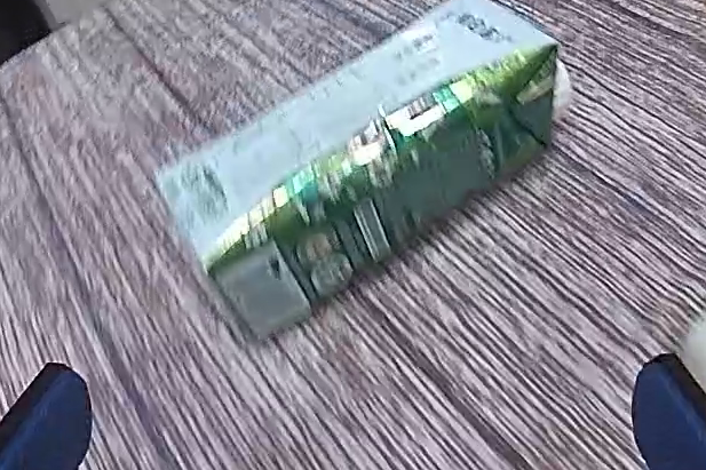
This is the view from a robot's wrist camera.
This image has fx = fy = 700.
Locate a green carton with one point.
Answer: [378, 161]
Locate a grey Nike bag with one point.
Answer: This photo doesn't show any grey Nike bag.
